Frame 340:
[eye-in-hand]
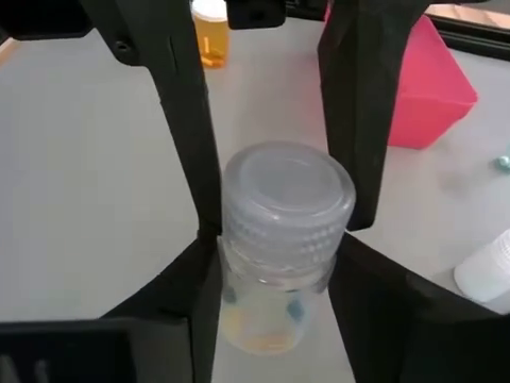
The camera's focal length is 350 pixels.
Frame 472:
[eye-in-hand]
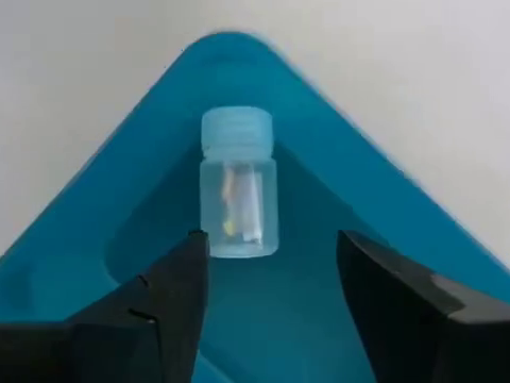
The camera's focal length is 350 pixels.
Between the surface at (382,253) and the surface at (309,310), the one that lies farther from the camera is the surface at (309,310).
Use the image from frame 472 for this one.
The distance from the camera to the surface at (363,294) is 8.8 centimetres.
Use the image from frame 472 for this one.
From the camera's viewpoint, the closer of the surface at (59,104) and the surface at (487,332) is the surface at (487,332).
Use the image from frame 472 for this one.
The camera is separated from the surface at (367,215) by 16.6 centimetres.
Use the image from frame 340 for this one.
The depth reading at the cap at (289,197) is 8.4 centimetres.
